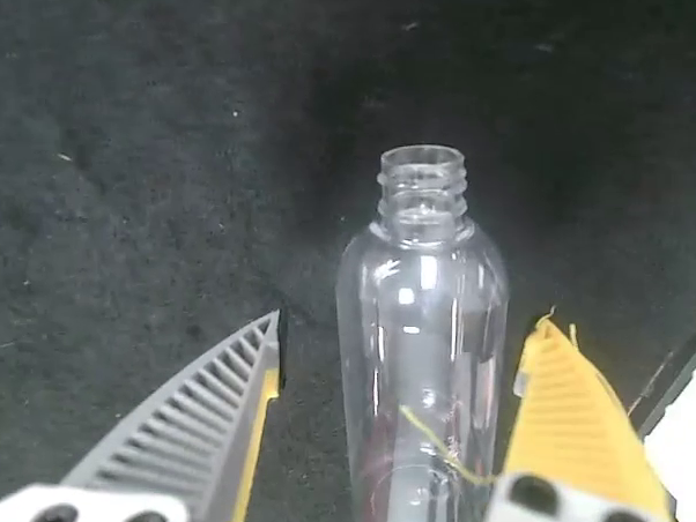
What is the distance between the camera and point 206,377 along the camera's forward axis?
0.106 meters

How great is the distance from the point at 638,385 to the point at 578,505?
0.108 m

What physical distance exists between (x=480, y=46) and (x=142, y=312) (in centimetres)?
11.9

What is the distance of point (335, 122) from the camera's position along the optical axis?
0.134m

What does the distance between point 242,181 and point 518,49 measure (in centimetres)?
7.6

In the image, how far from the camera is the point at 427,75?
129 mm

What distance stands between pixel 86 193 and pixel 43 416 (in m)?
0.084

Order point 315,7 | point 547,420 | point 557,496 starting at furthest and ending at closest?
point 315,7 → point 547,420 → point 557,496

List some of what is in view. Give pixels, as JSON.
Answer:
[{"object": "uncapped clear bottle", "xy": [423, 366]}]

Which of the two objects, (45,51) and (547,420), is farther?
(45,51)

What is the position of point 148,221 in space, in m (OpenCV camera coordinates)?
(-0.056, -0.011, 0.146)

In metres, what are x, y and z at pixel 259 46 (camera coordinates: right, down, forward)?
(-0.021, -0.052, 0.127)

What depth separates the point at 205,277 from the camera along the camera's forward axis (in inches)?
6.03

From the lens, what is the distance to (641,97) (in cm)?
13.0

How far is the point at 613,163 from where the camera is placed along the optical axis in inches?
5.41

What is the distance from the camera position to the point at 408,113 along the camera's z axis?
133 millimetres

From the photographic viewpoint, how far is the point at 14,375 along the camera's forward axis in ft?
0.556

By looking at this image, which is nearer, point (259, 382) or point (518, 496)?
point (518, 496)
